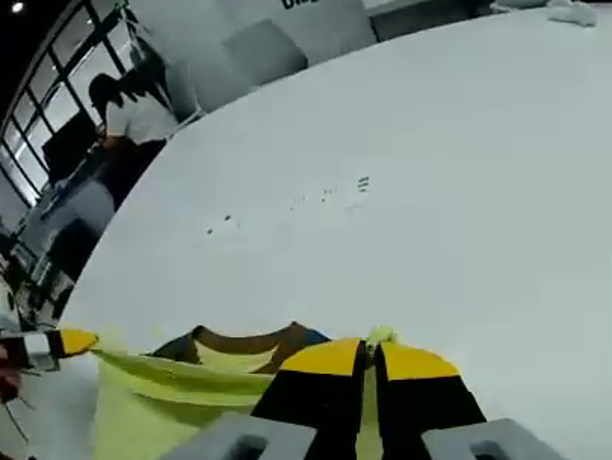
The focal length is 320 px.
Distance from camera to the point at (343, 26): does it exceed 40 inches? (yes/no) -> Yes
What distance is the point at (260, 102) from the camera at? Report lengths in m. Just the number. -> 0.783
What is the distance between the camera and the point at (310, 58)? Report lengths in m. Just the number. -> 2.250
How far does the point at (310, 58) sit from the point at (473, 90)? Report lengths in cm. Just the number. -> 219.6
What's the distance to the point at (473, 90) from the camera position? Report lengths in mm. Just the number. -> 385
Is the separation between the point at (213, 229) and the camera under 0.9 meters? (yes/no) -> Yes
